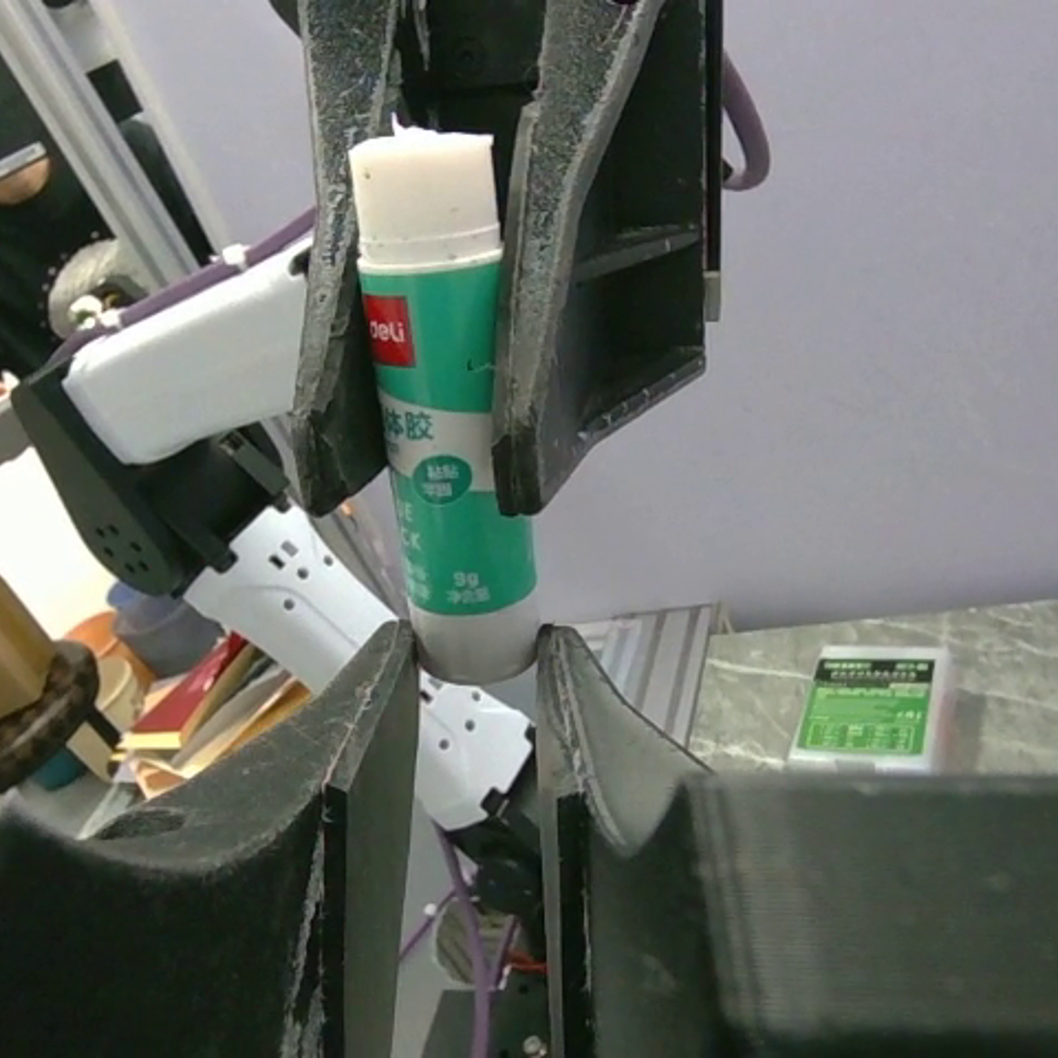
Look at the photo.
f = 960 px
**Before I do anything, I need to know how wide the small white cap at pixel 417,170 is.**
0.7 in

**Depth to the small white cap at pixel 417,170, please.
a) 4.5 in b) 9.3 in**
a)

